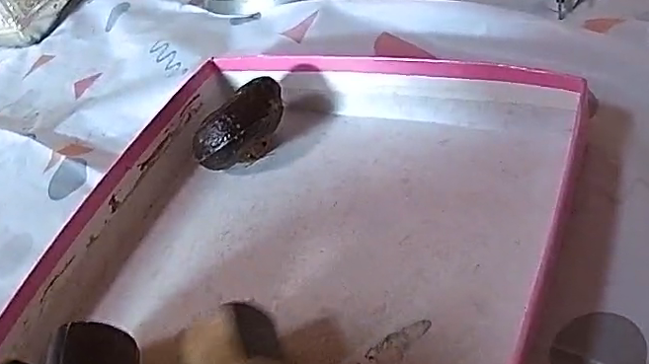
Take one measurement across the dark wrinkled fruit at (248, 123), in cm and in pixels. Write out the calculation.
True size ≈ 4.6 cm
Opposite edges: (204, 166), (281, 92)
Size in pixels = √((281 - 204)² + (166 - 92)²) = 107 px
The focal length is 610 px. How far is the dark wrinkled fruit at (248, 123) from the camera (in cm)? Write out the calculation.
Distance = focal length · true size / size in pixels = 610 · 4.6 / 107 = 26.2 cm
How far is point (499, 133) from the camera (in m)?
0.246
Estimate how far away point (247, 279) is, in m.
0.228
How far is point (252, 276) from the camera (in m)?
0.229
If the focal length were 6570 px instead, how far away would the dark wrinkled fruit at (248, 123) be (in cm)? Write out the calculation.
Distance = focal length · true size / size in pixels = 6570 · 4.6 / 107 = 282.4 cm
